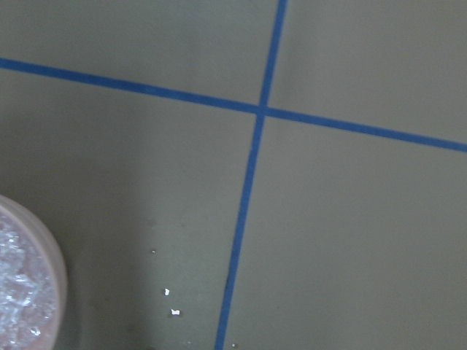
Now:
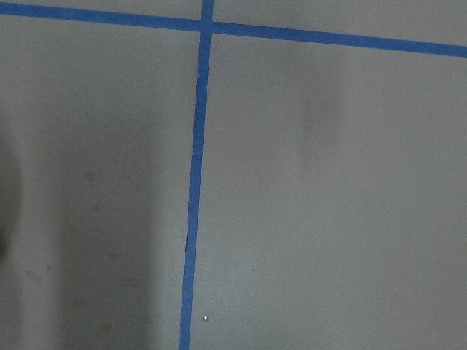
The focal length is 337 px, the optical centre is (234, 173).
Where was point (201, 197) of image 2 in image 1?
[243, 246]
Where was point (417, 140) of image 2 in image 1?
[414, 211]
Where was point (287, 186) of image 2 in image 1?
[312, 241]
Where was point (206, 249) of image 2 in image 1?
[243, 289]
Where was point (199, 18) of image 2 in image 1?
[257, 104]
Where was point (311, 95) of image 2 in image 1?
[337, 170]
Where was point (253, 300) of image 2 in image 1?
[277, 332]
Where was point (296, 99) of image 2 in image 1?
[325, 173]
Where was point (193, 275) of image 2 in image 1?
[230, 310]
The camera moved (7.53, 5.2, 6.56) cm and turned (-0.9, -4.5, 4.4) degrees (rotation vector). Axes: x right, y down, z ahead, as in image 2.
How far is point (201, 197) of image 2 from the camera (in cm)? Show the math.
Match in image 1: (243, 246)
Lens distortion: small
Corrected for the turn = (243, 246) rotated by (0.9, 4.5, -4.4) degrees = (275, 239)
Parallax in x = 275 - 201 = 74 px
Pixels from centre = 275 - 234 = 41 px
Depth = (focal length × move right - pixels from centre × move ahead) / parallax = (337 × 7.53 - 41 × 6.56) / 74 = (2537.61 - 268.96) / 74 = 2268.65 / 74 = 30.7 cm
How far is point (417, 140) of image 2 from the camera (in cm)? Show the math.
Match in image 1: (414, 211)
Lens distortion: small
Corrected for the turn = (414, 211) rotated by (0.9, 4.5, -4.4) degrees = (452, 192)
Parallax in y = 192 - 140 = 52 px
Pixels from centre = 192 - 173 = 19 px
Depth = (focal length × move down - pixels from centre × move ahead) / parallax = (337 × 5.2 - 19 × 6.56) / 52 = (1752.4 - 124.64) / 52 = 1627.76 / 52 = 31.3 cm
